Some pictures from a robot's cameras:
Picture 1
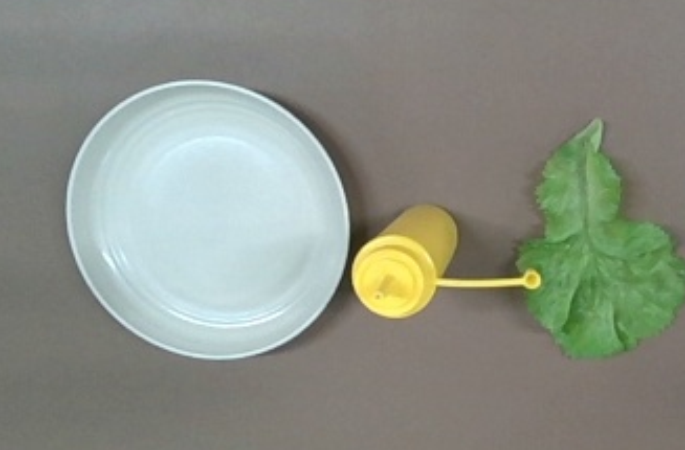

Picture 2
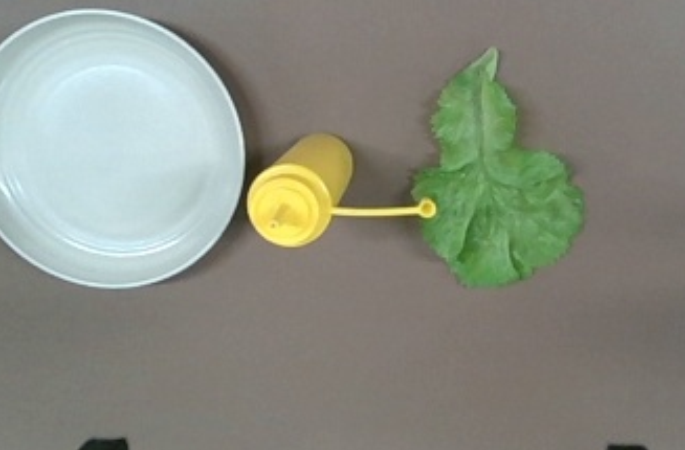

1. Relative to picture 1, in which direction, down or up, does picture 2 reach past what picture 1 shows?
down
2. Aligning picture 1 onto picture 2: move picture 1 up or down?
up
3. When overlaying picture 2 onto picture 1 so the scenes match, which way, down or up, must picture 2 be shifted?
down
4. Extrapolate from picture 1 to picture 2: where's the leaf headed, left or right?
left
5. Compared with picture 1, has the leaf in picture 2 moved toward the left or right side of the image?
left
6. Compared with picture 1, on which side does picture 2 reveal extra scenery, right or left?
right
